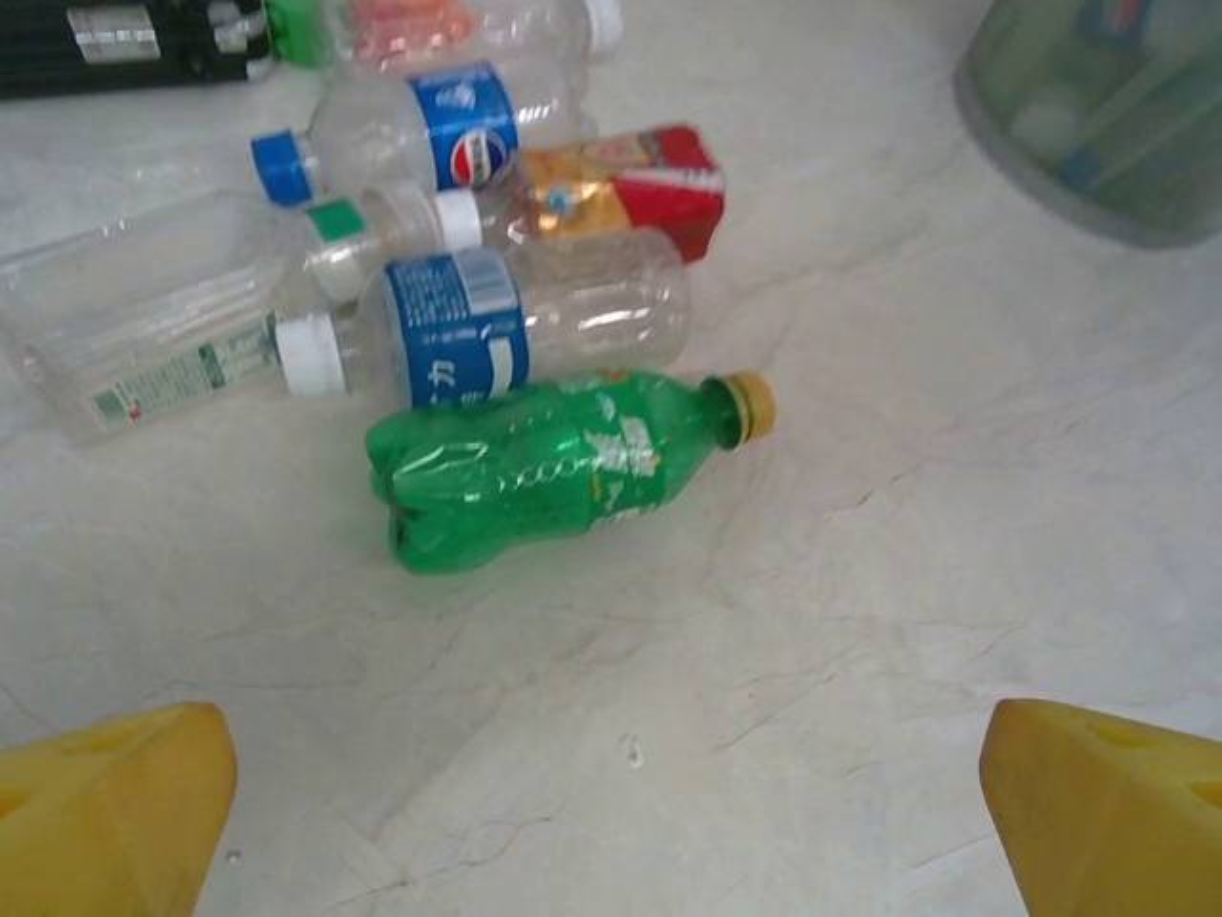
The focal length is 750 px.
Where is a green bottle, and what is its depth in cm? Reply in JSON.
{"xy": [554, 459], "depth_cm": 26.0}
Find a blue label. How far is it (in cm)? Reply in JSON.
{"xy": [464, 100], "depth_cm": 33.2}
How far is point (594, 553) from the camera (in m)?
0.308
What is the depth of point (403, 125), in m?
0.327
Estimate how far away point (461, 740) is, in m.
0.265
